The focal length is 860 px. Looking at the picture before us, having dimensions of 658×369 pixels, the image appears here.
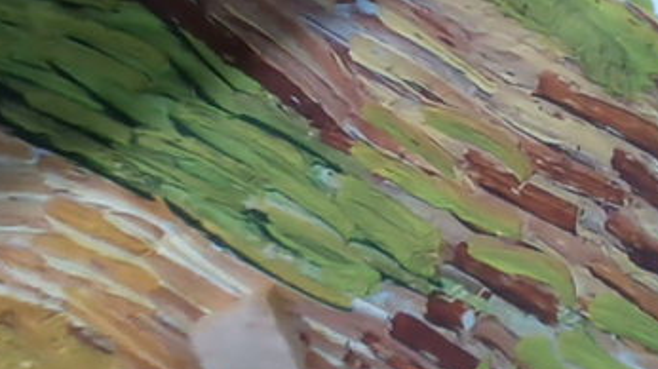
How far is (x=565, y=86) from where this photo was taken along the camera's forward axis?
1.056 ft

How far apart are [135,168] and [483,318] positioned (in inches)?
5.60

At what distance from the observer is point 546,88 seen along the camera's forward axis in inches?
12.67

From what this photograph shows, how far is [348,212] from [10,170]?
0.421ft

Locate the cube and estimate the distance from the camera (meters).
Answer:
(246,345), 0.296 meters

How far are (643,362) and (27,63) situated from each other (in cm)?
25.5

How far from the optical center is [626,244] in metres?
0.325

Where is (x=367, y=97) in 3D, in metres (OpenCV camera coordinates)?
(0.015, -0.033, 0.321)

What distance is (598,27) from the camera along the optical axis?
0.321 meters

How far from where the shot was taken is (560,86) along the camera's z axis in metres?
0.322

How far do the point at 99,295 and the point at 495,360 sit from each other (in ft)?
0.493

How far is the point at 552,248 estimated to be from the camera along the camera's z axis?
0.325 metres

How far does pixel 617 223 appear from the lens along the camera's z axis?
1.066 feet

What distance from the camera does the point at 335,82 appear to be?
0.321 m

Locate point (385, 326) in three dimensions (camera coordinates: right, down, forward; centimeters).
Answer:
(2.1, 5.3, 32.6)
